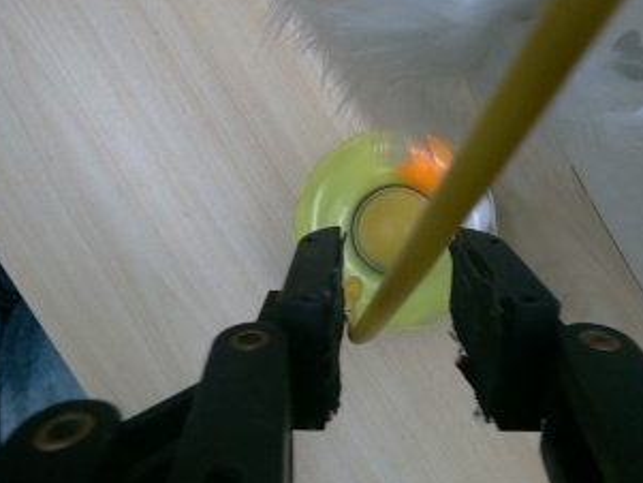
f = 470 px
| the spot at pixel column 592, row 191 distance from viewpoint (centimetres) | 22.7 |
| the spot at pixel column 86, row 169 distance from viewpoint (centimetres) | 25.1 |
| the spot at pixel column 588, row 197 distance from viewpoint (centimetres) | 23.5 |
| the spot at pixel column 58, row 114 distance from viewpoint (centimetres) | 25.0 |
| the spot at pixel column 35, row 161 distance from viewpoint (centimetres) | 25.2 |
